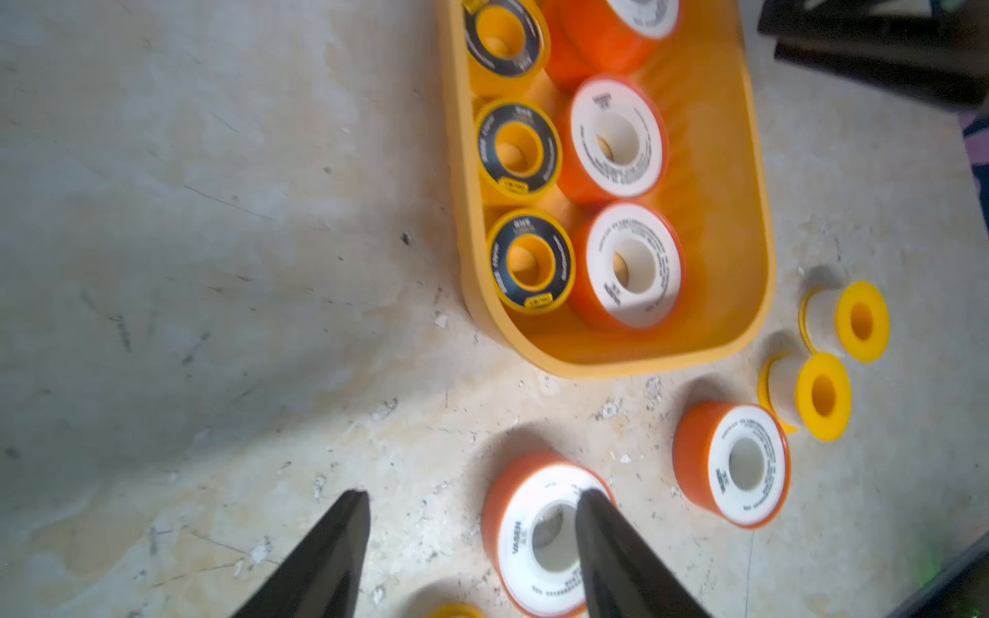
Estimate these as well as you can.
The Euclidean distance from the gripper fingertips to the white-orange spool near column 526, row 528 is 0.09 metres.
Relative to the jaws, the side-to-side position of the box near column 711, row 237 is 0.13 metres right.
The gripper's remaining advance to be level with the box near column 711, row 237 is 0.13 metres.
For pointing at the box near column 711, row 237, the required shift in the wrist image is up.
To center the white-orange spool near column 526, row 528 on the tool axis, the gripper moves 0.02 metres right and 0.08 metres down.
